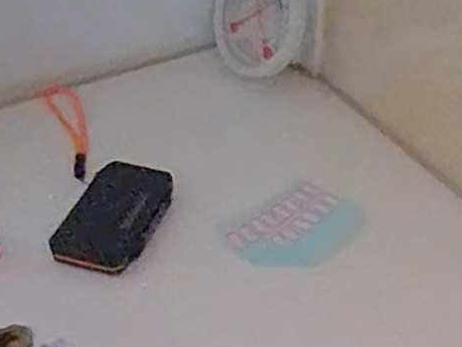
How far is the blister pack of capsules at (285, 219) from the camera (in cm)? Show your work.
Endpoints: (247, 262), (341, 198)
Real size ≈ 10.5 cm
Size in the image = √((341 - 247)² + (262 - 198)²) = 114 px
Focal length ≈ 700 px
Distance from the camera = focal length × real size / size in the image = 700 × 10.5 / 114 = 64.5 cm
